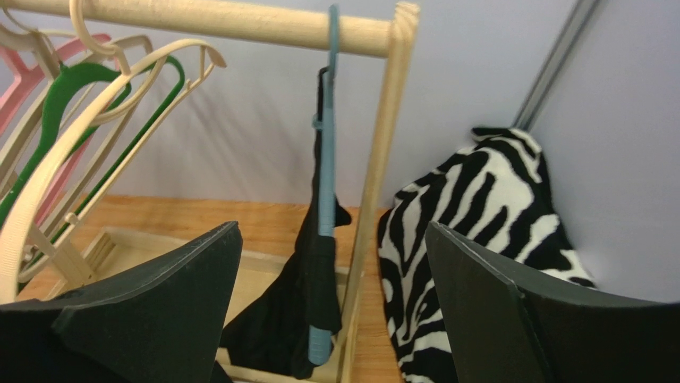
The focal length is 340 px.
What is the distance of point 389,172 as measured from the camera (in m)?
0.798

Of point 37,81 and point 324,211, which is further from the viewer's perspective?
point 37,81

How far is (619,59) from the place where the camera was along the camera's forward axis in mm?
467

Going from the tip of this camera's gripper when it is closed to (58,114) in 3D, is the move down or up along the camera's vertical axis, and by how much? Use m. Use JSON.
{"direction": "up", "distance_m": 0.093}

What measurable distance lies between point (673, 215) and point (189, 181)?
86.5 cm

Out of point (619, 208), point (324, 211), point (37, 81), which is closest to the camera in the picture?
point (324, 211)

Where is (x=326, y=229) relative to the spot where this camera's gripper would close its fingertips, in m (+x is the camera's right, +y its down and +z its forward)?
(-0.006, 0.011, 0.098)

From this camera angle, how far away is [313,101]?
66.4 cm

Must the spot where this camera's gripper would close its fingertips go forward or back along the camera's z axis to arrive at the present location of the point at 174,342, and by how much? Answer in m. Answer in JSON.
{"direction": "back", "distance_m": 0.060}

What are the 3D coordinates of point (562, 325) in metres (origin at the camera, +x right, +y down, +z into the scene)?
(0.041, 0.024, 0.061)

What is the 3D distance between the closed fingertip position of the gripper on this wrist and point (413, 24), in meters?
0.173

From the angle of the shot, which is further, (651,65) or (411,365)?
(411,365)

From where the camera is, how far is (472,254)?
0.340 feet

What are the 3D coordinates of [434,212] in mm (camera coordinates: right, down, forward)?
(189, 42, 655)

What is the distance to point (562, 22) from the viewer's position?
54.4 cm

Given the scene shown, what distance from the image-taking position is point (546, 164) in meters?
0.609

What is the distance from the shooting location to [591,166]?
1.677 feet

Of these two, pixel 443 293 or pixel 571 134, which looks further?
pixel 571 134

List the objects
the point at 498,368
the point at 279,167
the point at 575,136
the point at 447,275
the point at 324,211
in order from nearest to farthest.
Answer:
the point at 498,368 < the point at 447,275 < the point at 324,211 < the point at 575,136 < the point at 279,167

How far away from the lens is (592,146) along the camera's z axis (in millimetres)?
509

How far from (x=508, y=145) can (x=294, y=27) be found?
523mm

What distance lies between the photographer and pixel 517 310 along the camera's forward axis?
77 millimetres

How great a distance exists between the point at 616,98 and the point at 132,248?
916mm

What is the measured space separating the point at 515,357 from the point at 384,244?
2.270 feet

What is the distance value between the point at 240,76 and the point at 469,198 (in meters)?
0.469

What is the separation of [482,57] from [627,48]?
0.197 meters

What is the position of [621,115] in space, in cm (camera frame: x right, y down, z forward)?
(39.2, -10.3, 46.4)
